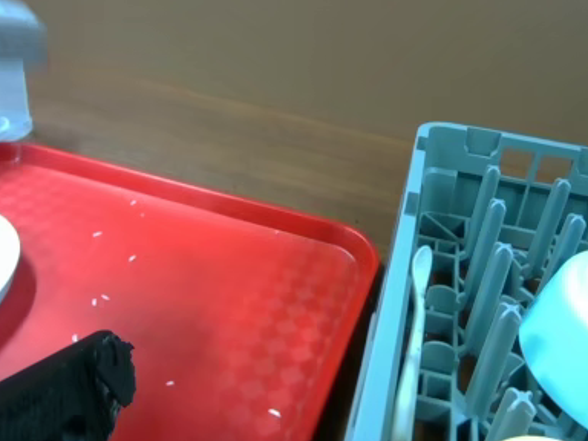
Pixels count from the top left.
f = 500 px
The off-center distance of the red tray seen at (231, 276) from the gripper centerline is 9.8 cm left.
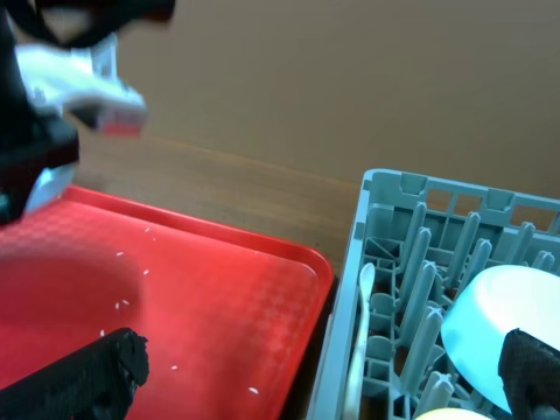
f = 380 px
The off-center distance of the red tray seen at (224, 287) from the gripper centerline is 9.5 cm left.
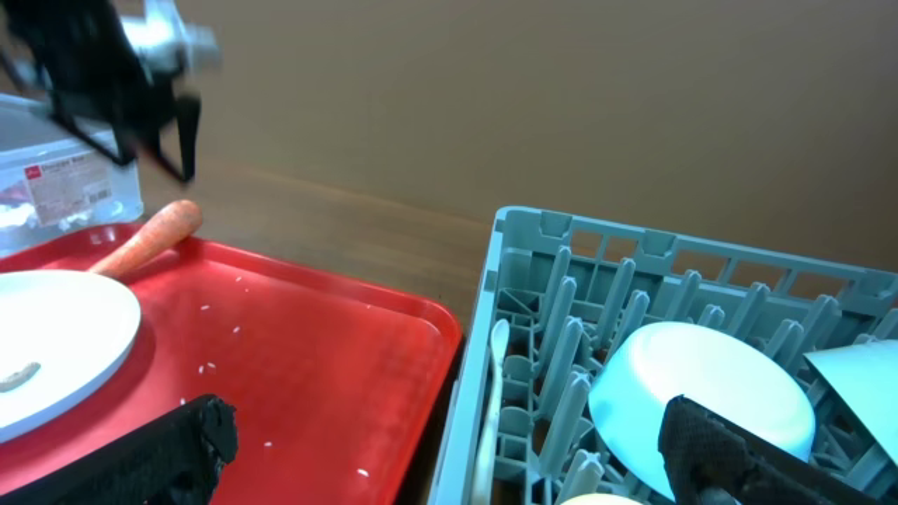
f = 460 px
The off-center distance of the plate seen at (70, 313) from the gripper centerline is 29.5 cm left.
